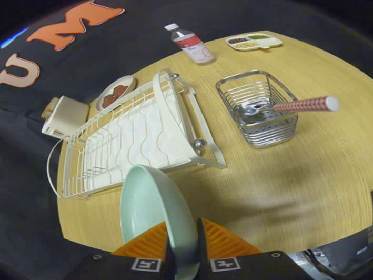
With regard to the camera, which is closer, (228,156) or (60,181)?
(228,156)

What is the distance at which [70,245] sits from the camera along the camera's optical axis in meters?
0.684

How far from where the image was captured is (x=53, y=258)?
0.520m

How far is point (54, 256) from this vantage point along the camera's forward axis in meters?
0.538

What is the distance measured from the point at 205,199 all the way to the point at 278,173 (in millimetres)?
130

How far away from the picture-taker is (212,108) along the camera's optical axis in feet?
1.132

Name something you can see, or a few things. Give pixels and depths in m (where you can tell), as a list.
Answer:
- dish rack [134,135]: 0.415 m
- pale-green plate [150,203]

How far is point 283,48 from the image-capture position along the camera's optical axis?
1.053 ft

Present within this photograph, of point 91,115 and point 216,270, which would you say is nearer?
point 216,270

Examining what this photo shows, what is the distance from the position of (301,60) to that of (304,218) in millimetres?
364

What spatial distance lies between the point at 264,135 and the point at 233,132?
0.237 feet

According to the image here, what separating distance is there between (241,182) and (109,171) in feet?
1.116

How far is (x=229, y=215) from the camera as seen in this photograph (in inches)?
9.46

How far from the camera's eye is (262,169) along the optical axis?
0.246 m

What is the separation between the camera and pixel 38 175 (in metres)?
0.772

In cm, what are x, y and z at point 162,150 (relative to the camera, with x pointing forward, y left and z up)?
(34.7, 4.9, -2.5)

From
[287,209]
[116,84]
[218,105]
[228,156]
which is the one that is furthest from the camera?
[116,84]

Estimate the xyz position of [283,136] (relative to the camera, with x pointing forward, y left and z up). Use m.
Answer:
(0.228, -0.144, 0.011)
